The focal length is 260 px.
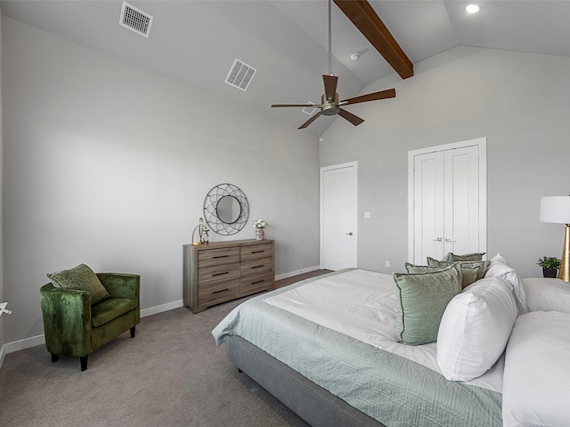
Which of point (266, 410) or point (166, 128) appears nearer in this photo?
point (266, 410)

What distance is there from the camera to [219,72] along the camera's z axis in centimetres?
359

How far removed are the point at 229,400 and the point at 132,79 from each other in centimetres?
359

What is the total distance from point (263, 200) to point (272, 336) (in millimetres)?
3142

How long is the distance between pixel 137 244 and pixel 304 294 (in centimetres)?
226

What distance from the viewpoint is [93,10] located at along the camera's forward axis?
2.55 metres

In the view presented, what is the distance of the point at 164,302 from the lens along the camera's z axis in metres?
3.44

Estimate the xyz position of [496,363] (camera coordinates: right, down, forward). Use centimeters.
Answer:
(94, 67, 115)

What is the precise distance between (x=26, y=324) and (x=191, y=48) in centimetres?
348

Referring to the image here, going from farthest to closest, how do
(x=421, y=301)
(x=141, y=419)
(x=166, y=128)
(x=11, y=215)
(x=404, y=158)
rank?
(x=404, y=158) > (x=166, y=128) > (x=11, y=215) > (x=141, y=419) > (x=421, y=301)

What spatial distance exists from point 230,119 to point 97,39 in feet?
6.00

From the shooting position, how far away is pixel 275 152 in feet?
16.0

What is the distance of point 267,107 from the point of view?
4510 millimetres

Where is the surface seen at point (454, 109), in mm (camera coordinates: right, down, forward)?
(2525, -1555, 3857)

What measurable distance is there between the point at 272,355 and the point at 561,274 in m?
2.71

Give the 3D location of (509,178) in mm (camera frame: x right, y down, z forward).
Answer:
(2971, -464, 3428)

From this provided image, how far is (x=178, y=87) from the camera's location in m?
3.55

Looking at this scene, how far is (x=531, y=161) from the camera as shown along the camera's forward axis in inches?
129

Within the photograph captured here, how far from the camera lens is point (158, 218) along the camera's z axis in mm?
3387

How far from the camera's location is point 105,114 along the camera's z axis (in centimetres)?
296

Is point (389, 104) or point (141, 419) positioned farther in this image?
point (389, 104)

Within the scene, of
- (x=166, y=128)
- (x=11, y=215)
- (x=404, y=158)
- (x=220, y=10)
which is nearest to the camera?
(x=11, y=215)

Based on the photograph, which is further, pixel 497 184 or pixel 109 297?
pixel 497 184
